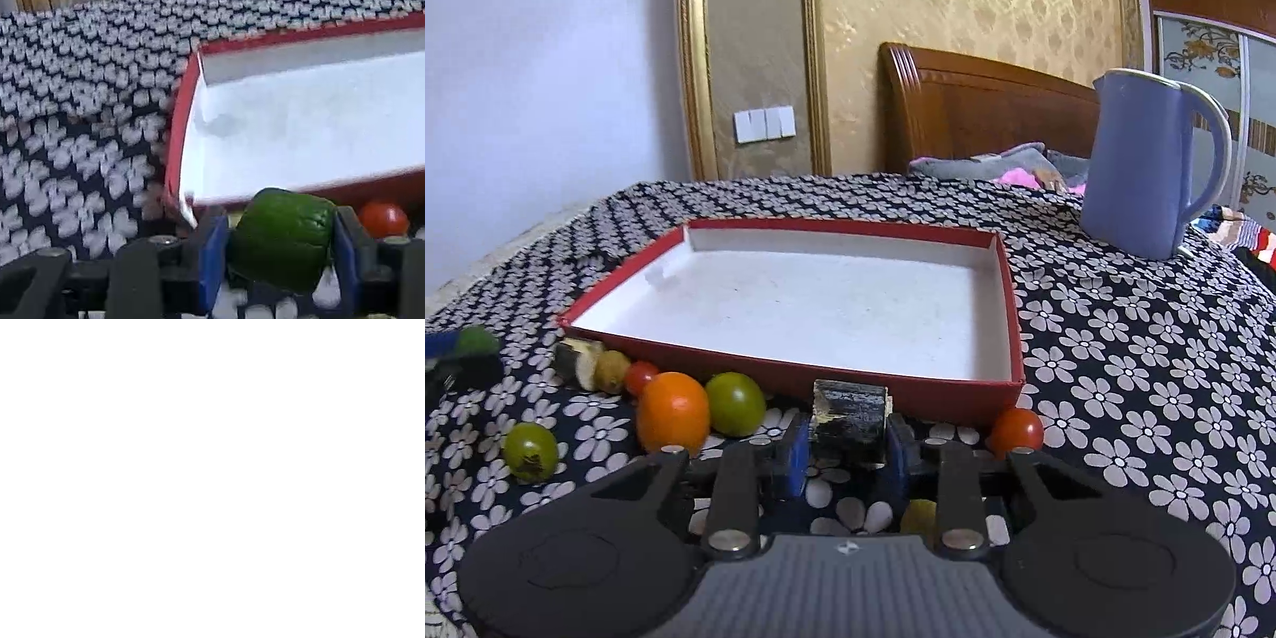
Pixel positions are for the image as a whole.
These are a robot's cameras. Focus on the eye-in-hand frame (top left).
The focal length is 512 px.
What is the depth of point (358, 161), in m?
0.32
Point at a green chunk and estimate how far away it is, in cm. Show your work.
Position in the image: (282, 236)
Edge pixels: (274, 286), (292, 192)
Size in pixels = sqrt((292 - 274)^2 + (286 - 192)^2) = 96 px
Physical size: about 2.7 cm
Distance from the camera = focal length * physical size / size in pixels = 512 * 2.7 / 96 = 14.4 cm
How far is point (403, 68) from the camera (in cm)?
41.2
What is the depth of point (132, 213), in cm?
29.1
